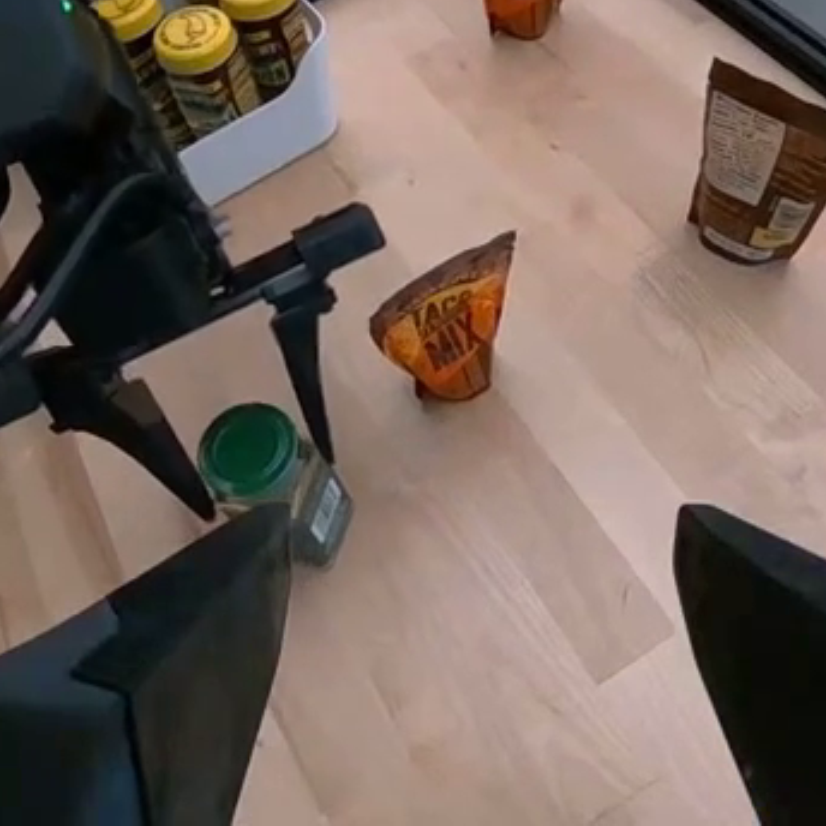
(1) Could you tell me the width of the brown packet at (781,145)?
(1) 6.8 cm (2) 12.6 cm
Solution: 1
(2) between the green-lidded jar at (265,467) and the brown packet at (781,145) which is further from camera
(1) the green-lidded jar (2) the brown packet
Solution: 2
